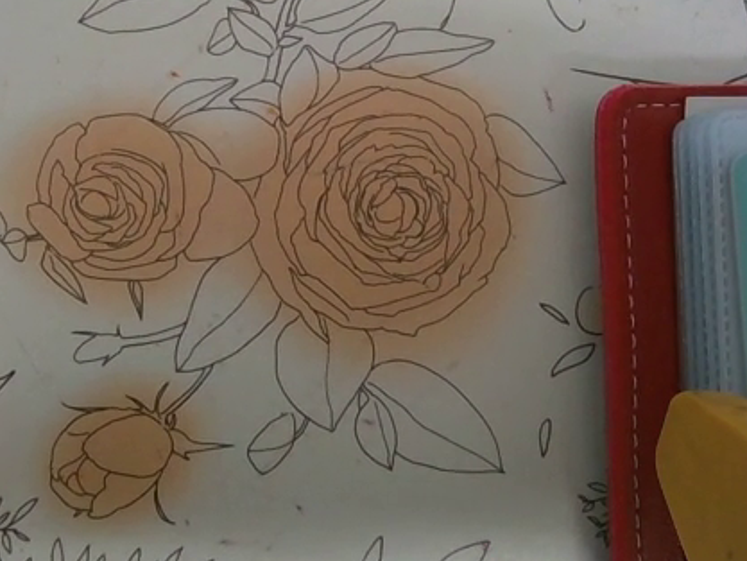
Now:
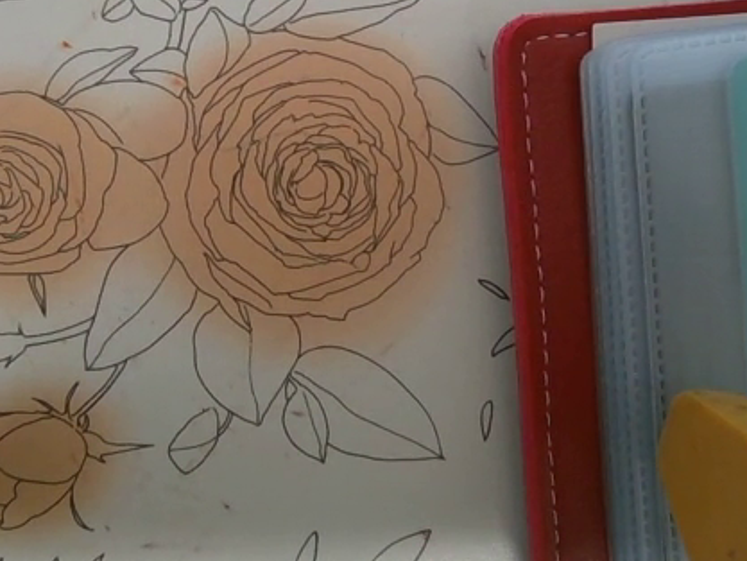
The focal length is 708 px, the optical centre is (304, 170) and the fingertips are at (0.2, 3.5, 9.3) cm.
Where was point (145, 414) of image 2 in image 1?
[228, 416]
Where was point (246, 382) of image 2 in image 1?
[322, 390]
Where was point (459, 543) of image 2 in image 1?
[516, 556]
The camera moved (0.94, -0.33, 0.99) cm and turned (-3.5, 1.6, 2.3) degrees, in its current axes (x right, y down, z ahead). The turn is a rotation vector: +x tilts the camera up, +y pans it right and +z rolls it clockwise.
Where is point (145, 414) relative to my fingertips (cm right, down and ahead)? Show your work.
Match in image 1: (228, 416)
Lens distortion: small
Corrected for the turn = (228, 416) rotated by (3.5, -1.6, -2.3) degrees = (219, 372)
Shift in x = 219 - 145 = 74 px
Pixels from centre = 219 - 304 = -85 px
Depth = (focal length * move right - pixels from centre * move ahead) / shift = (708 * 0.94 - (-85) * 0.99) / 74 = (665.52 - (-84.15)) / 74 = 749.67 / 74 = 10.1 cm
Right of the camera = (x - centre x) * depth / focal length = (145 - 304) * 10.1 / 708 = -2.3 cm
Down from the camera = (y - centre y) * depth / focal length = (414 - 170) * 10.1 / 708 = 3.5 cm
From the fingertips = (right, down, depth) - fingertips = (-2.3, 3.5, 10.1) - (0.2, 3.5, 9.3) = (-2.5, 0.0, 0.8) cm
Is that point where the fingertips would close? maybe
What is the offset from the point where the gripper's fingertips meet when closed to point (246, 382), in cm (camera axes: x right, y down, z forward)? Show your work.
Match in image 1: (322, 390)
Lens distortion: small
Corrected for the turn = (322, 390) rotated by (3.5, -1.6, -2.3) degrees = (310, 343)
Shift in x = 310 - 246 = 64 px
Pixels from centre = 310 - 304 = 6 px
Depth = (focal length * move right - pixels from centre * move ahead) / shift = (708 * 0.94 - 6 * 0.99) / 64 = (665.52 - 5.94) / 64 = 659.58 / 64 = 10.3 cm
Right of the camera = (x - centre x) * depth / focal length = (246 - 304) * 10.3 / 708 = -0.8 cm
Down from the camera = (y - centre y) * depth / focal length = (382 - 170) * 10.3 / 708 = 3.1 cm
From the fingertips = (right, down, depth) - fingertips = (-0.8, 3.1, 10.3) - (0.2, 3.5, 9.3) = (-1.0, -0.4, 1.0) cm
Is that point where the fingertips would close? maybe
